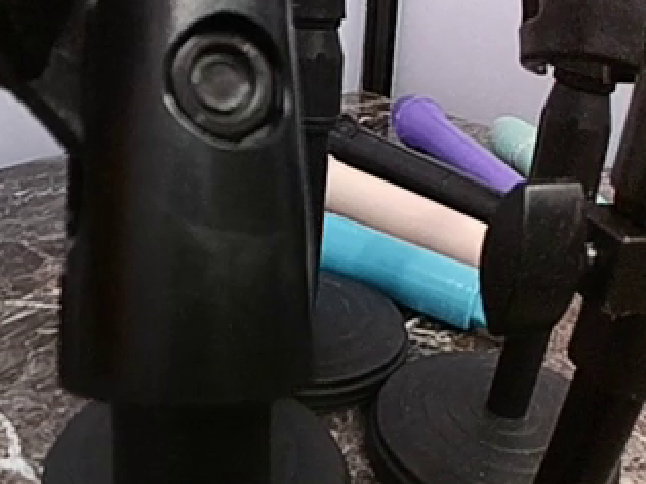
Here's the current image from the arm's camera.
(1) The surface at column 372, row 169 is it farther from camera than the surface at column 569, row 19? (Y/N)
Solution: Y.
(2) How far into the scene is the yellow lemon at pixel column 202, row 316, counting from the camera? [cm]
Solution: Yellow lemon not visible.
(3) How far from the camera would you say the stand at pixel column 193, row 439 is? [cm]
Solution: 5.9
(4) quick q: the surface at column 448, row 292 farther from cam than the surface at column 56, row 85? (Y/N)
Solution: Y.
